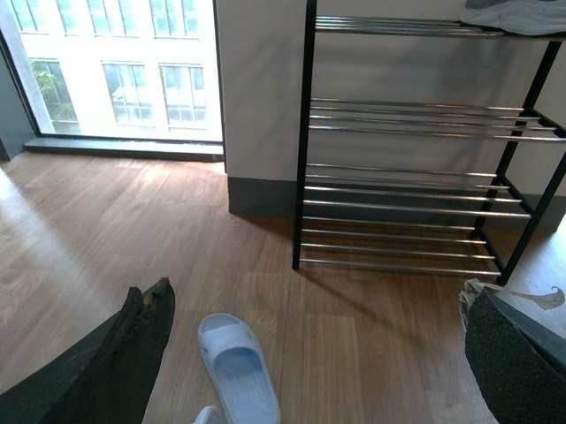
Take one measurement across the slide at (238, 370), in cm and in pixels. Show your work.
Actual size: about 9.4 cm
Endpoints: (212, 379), (265, 362)
Size in the image = sqrt((265 - 212)^2 + (379 - 362)^2) = 56 px
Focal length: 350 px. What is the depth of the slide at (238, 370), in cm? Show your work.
Distance = focal length * actual size / size in the image = 350 * 9.4 / 56 = 58.8 cm
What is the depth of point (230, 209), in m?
1.024
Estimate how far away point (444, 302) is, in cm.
75.6
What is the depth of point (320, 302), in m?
0.747
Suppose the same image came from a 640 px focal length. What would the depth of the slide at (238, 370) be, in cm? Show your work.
Distance = focal length * actual size / size in the image = 640 * 9.4 / 56 = 107.4 cm
